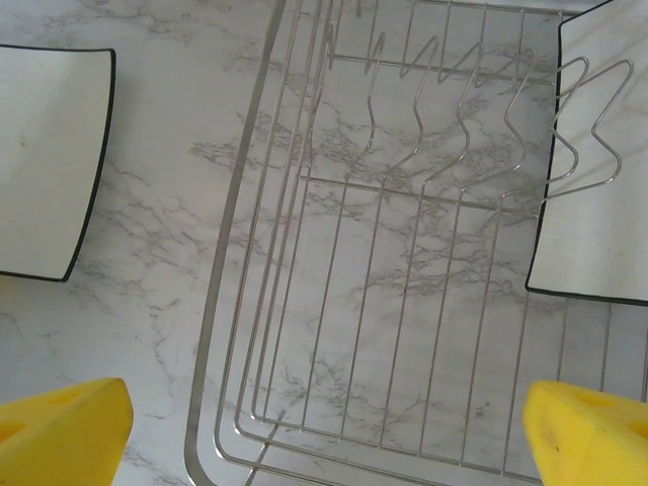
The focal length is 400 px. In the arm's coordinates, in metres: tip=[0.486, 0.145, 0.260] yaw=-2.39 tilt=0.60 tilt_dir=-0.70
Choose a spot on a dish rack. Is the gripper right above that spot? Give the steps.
Dish rack: pixel (379, 343)
Spot straight below the gripper: (351, 338)
Error right in the image ~ 0.023 m
Error up in the image ~ -0.005 m
Image right, in the arm's axes = (cos(yaw), sin(yaw)) = (cos(-2.39), sin(-2.39)) = (-0.731, -0.683)
Image up, in the arm's axes = (-sin(yaw), cos(yaw)) = (0.683, -0.731)
Move = error right * image right + error up * image up = 0.023 * (-0.731, -0.683) + (-0.005) * (0.683, -0.731) = (-0.020, -0.012) m
Goal = tip + move = (0.486, 0.145) + (-0.020, -0.012) = (0.466, 0.133) m
Distance to move = sqrt((-0.020)**2 + (-0.012)**2) = 0.023 m
Lined up (within 0.02 m)? 0.023 >= 0.02, so no
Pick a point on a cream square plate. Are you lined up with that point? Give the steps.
Cream square plate: pixel (55, 91)
Spot straight below the gripper: (351, 338)
Error right in the image ~ -0.287 m
Error up in the image ~ 0.231 m
Image right, in the arm's axes = (cos(yaw), sin(yaw)) = (cos(-2.39), sin(-2.39)) = (-0.731, -0.683)
Image up, in the arm's axes = (-sin(yaw), cos(yaw)) = (0.683, -0.731)
Move = error right * image right + error up * image up = -0.287 * (-0.731, -0.683) + 0.231 * (0.683, -0.731) = (0.368, 0.027) m
Goal = tip + move = (0.486, 0.145) + (0.368, 0.027) = (0.854, 0.172) m
Distance to move = sqrt(0.368**2 + 0.027**2) = 0.369 m
Lined up (within 0.02 m)? 0.369 >= 0.02, so no
